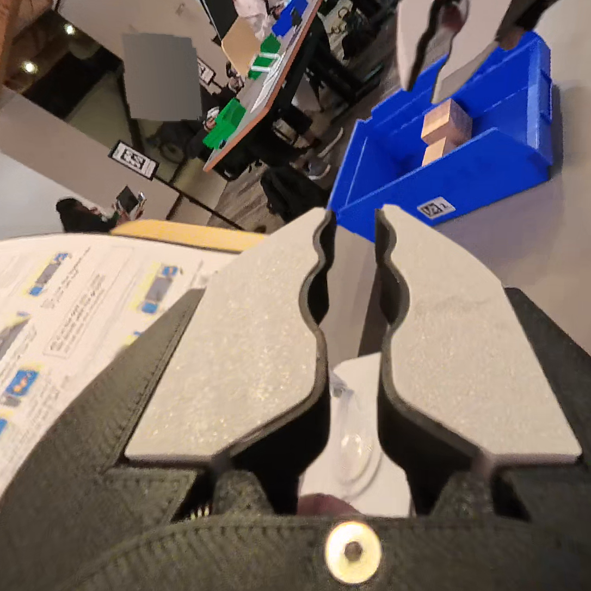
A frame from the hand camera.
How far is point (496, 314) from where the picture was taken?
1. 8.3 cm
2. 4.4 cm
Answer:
1
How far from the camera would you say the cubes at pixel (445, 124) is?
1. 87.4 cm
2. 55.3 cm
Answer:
2
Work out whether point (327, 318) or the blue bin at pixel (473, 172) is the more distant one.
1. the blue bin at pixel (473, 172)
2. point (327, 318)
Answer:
2
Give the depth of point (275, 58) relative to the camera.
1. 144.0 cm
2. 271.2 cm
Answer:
2
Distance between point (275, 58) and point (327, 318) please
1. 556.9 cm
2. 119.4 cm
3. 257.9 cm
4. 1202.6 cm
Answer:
3
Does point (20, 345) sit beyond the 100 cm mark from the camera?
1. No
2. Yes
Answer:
1
